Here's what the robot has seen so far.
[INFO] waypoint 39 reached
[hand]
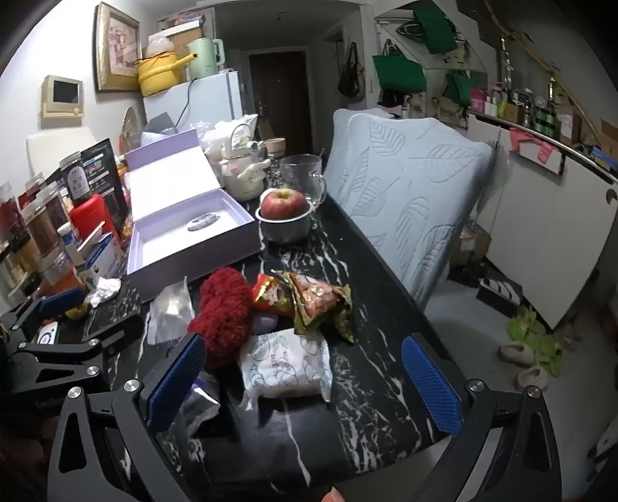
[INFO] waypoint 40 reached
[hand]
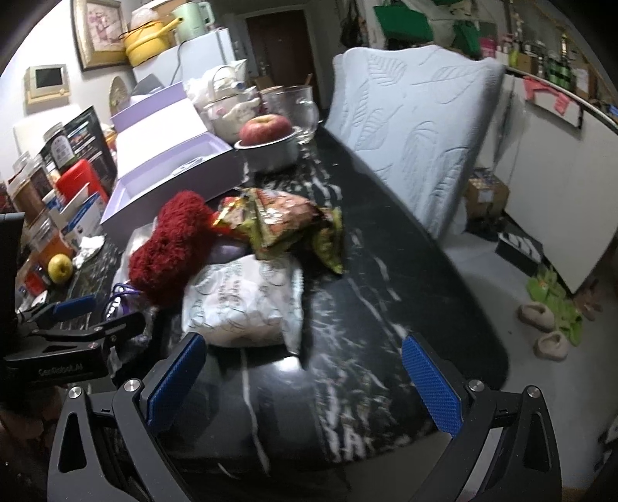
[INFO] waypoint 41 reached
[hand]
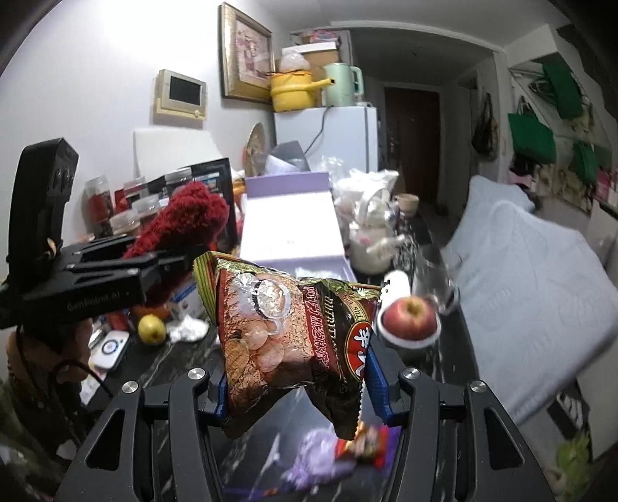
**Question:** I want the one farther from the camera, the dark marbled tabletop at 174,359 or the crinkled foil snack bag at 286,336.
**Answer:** It would be the dark marbled tabletop.

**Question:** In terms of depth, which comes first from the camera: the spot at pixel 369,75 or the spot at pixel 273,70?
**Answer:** The spot at pixel 273,70 is nearer the lens.

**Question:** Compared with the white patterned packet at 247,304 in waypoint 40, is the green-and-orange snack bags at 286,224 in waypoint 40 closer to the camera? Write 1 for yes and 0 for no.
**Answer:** 0

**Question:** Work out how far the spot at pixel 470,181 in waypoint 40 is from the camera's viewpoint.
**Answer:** About 43 inches from the camera.

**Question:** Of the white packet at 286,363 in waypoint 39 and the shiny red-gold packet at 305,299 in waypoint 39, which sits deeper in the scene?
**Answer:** I'd go with the shiny red-gold packet.

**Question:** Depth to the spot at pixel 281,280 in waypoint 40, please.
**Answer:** Around 6 inches.

